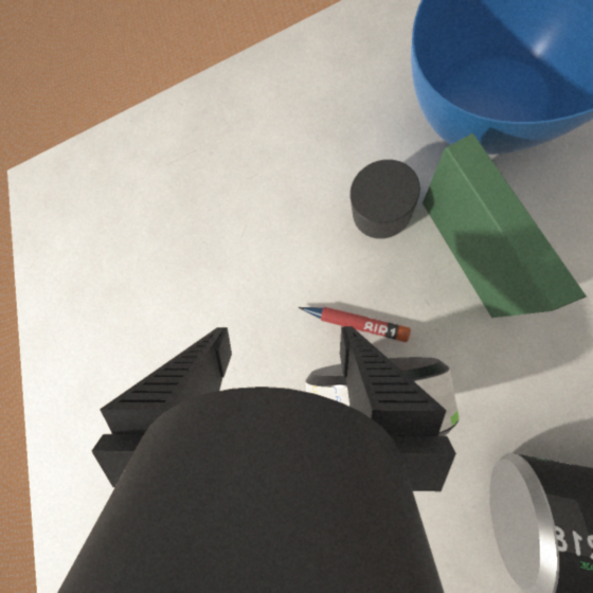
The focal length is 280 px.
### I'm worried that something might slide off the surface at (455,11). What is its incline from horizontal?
70 degrees

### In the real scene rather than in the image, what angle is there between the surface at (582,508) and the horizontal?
44 degrees

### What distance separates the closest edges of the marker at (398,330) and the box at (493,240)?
0.053m

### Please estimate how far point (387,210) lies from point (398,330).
0.086m

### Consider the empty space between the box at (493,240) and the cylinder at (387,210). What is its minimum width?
0.007m

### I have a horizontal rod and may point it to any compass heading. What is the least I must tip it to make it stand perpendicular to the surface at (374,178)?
90 degrees

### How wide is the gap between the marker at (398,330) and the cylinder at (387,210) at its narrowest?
0.063m

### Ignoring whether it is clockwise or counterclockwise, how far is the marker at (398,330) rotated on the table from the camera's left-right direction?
15 degrees

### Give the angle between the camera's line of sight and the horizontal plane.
74 degrees

